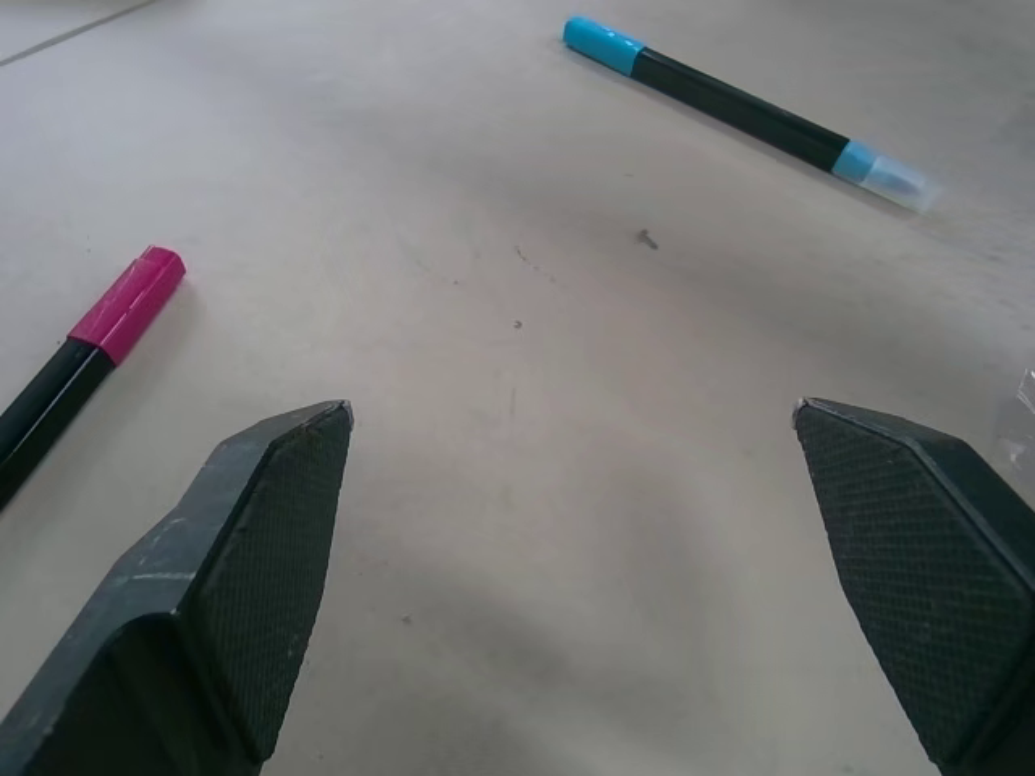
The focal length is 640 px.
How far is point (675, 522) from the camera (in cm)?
13.8
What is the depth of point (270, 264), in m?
0.170
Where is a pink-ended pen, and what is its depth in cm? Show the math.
Position in the image: (109, 330)
Edge pixels: (55, 354), (96, 387)
Apparent span = sqrt((96 - 55)**2 + (387 - 354)**2) = 53 px
True span ~ 1.1 cm
Depth = focal length * true span / apparent span = 640 * 1.1 / 53 = 13.3 cm
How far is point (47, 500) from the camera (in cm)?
13.0
